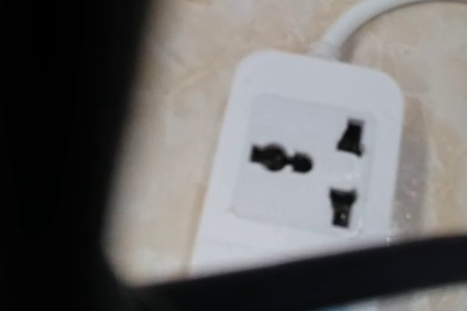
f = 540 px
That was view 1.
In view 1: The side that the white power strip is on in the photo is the right.
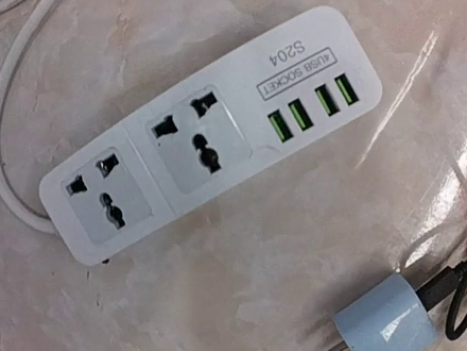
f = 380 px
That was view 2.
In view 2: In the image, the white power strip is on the right.
